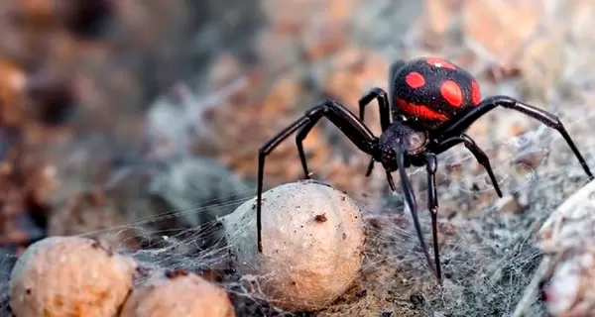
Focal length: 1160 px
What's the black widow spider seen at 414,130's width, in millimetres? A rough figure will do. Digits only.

37

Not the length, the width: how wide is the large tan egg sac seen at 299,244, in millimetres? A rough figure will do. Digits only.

15

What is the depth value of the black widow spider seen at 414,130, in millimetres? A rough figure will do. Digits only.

145

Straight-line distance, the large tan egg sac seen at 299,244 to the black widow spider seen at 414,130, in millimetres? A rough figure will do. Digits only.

29

